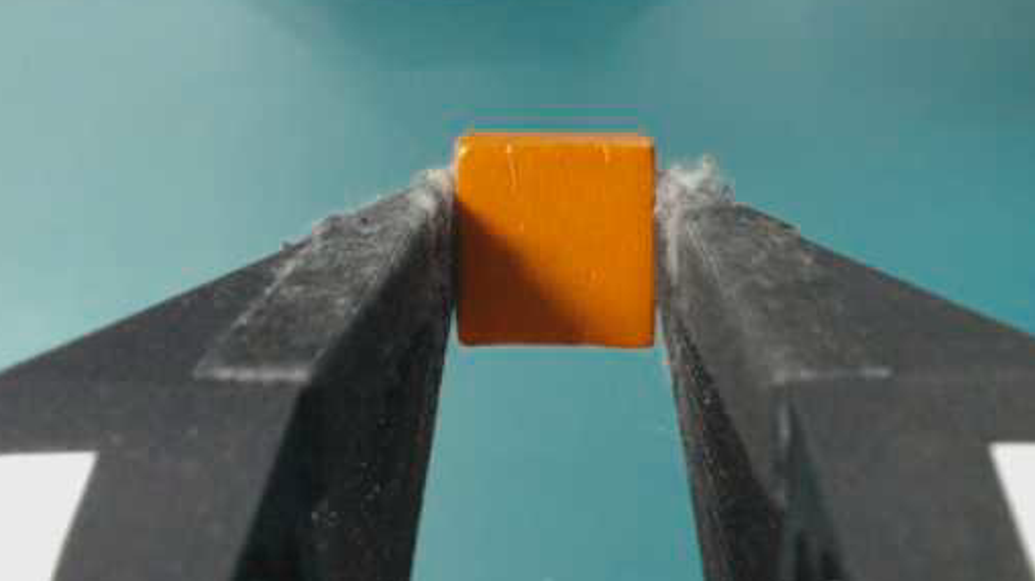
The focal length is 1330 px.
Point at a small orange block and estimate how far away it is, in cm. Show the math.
Position in the image: (555, 237)
Endpoints: (554, 133), (554, 345)
Apparent size = 345 - 133 = 212 px
Real size ≈ 2.6 cm
Distance = focal length · real size / apparent size = 1330 · 2.6 / 212 = 16.3 cm
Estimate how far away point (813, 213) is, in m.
0.353
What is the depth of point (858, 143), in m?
0.360
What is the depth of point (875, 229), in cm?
35.0
